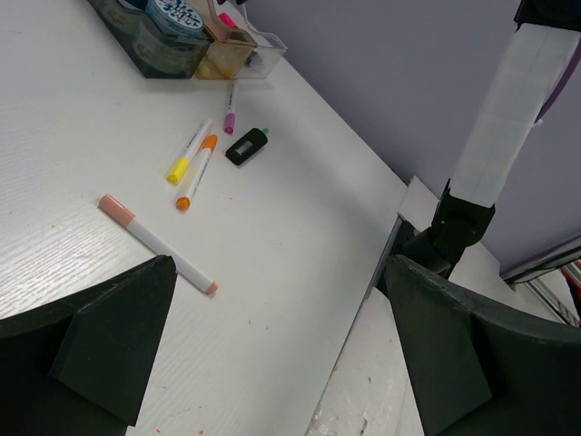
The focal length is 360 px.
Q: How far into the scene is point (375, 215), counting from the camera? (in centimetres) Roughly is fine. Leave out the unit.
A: 57
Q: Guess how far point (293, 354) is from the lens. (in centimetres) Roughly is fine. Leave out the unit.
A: 33
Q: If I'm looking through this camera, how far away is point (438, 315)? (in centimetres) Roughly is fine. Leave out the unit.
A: 10
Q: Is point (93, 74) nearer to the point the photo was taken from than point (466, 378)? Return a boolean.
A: False
